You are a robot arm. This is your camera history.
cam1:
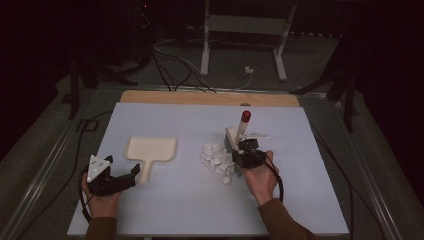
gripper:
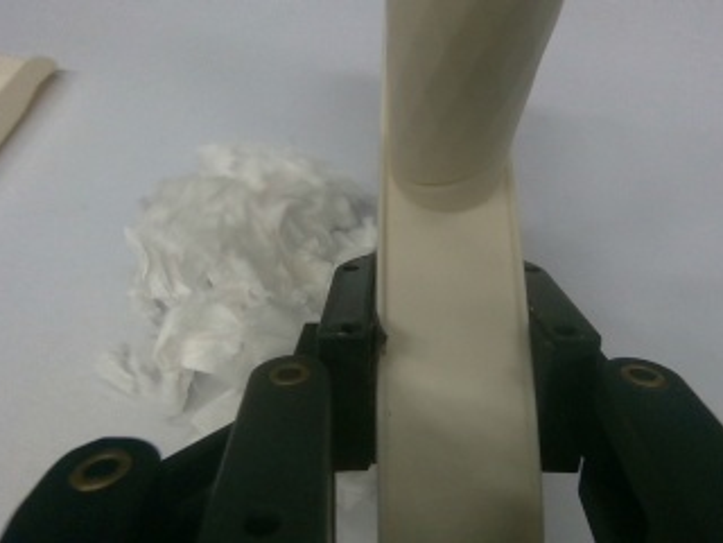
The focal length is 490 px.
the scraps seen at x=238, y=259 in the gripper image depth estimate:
5.8 inches.
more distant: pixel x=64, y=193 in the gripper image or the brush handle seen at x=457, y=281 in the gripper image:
Pixel x=64, y=193 in the gripper image.
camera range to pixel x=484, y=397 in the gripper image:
3.1 inches.
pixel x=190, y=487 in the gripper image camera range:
2.6 inches.
